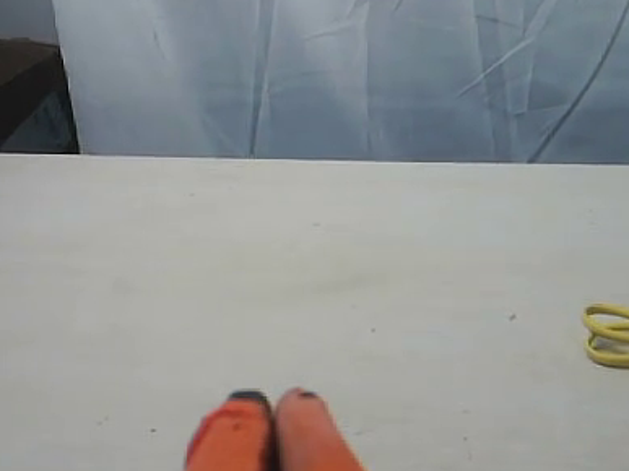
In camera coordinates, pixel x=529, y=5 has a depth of 74.7 cm.
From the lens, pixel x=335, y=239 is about 57.4 cm away.
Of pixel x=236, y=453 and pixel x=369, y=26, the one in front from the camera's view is pixel x=236, y=453.
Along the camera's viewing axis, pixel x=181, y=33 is 77.9 cm out.
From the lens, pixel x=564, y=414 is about 41.4 cm away.
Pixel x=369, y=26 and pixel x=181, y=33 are 18.3 cm apart.
